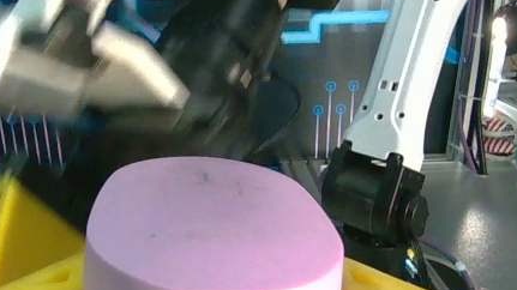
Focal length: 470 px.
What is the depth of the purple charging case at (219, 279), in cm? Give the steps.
Physical span ≈ 3.8 cm
Opposite edges: (84, 279), (341, 279)
Span in the image = 341 - 84 = 257 px
Distance from the camera = focal length · physical span / span in the image = 470 · 3.8 / 257 = 6.9 cm
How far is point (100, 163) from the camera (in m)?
0.212
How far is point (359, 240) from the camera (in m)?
0.437
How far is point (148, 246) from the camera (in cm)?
6.9
